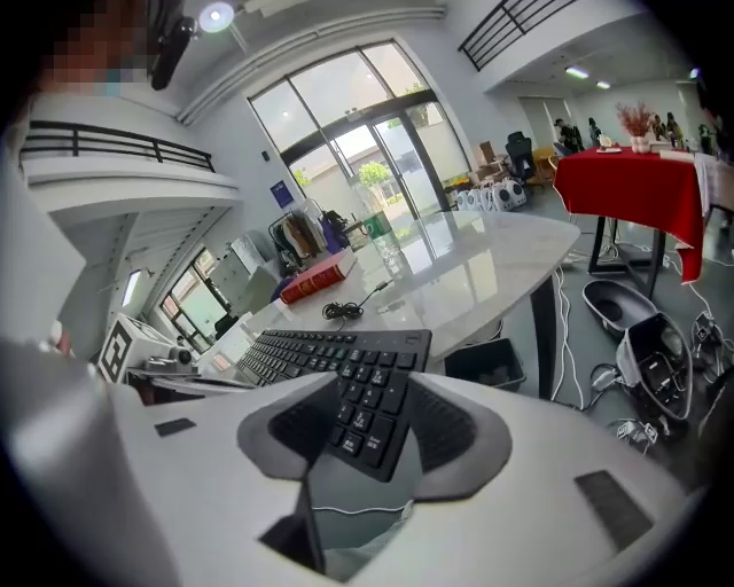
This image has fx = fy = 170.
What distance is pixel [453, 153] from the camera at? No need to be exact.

2.8 m

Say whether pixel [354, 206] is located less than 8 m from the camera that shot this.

Yep

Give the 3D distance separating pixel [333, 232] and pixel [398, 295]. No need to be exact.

2.8 m

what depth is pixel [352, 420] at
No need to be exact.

0.1 m

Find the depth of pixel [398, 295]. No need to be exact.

0.3 m

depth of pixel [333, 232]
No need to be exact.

2.8 m

